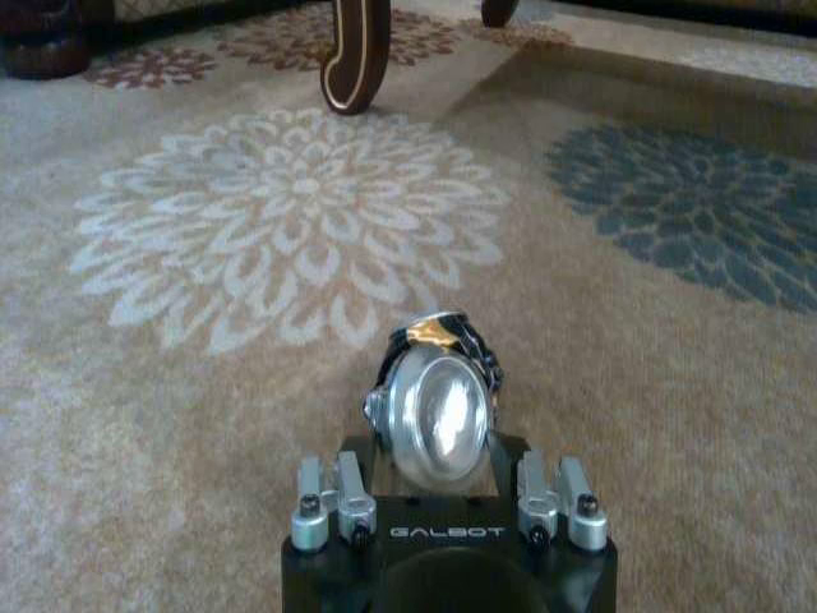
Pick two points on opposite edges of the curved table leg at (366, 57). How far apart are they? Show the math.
Real span: about 7.9 cm
Edges: (333, 51), (387, 61)
Apparent span = sqrt((387 - 333)^2 + (61 - 51)^2) = 55 px
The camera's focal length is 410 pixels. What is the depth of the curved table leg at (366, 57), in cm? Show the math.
Depth = focal length * real span / apparent span = 410 * 7.9 / 55 = 58.9 cm
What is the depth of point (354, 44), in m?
0.583
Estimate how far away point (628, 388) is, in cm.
28.8
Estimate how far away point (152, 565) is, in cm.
20.5
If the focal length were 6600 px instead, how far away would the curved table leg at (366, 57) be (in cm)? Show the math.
Depth = focal length * real span / apparent span = 6600 * 7.9 / 55 = 948.0 cm
